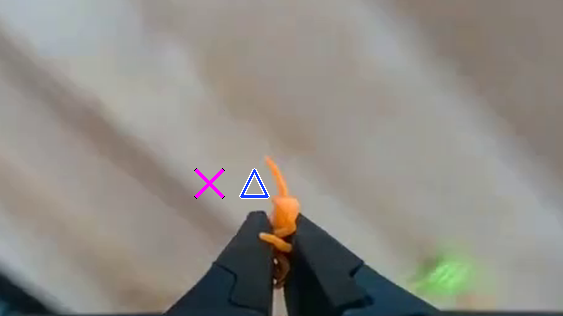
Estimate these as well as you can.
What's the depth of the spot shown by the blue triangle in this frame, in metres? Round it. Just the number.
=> 0.15
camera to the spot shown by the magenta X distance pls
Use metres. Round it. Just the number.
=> 0.15
